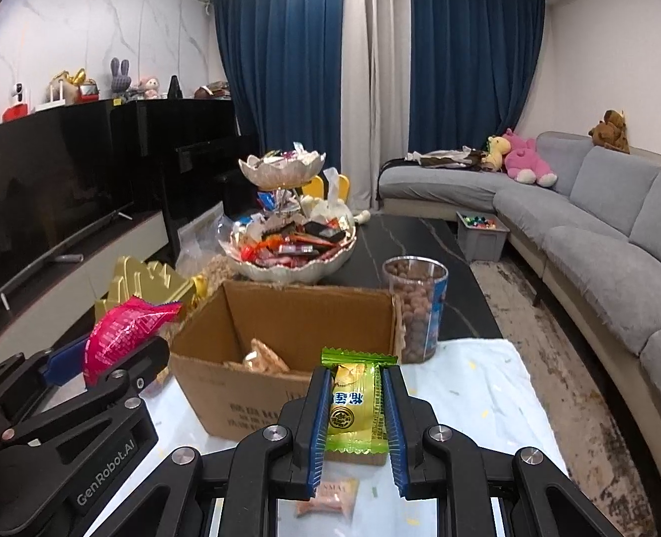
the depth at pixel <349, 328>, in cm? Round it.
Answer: 39
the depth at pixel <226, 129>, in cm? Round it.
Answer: 253
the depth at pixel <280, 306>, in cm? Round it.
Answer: 39
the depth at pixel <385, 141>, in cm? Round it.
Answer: 250
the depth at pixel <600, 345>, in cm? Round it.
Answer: 69
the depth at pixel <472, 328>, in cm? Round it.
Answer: 52
